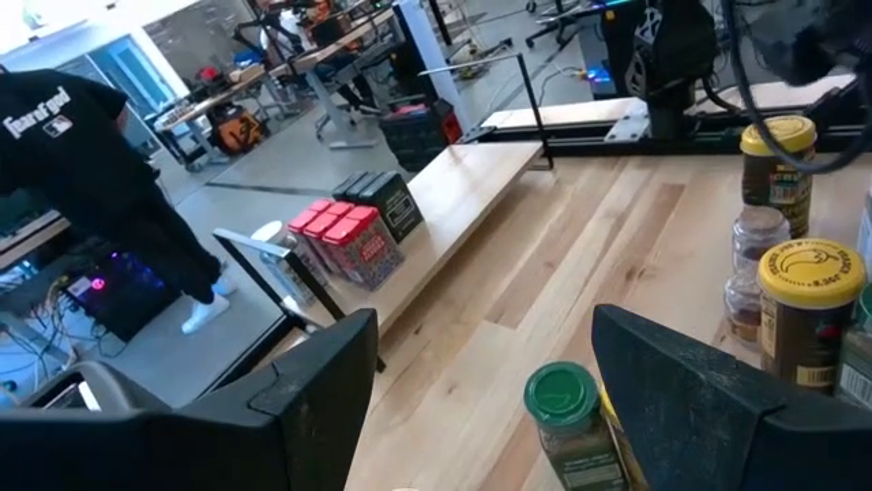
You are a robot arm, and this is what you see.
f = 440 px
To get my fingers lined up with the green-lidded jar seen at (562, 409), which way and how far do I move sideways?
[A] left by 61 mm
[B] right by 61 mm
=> B
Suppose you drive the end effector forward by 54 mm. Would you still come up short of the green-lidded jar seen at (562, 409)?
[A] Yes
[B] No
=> A
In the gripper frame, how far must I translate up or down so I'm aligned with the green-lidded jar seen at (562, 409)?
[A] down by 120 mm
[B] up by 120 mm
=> A
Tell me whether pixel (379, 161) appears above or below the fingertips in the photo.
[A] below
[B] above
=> B
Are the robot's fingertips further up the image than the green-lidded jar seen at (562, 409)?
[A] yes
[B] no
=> A
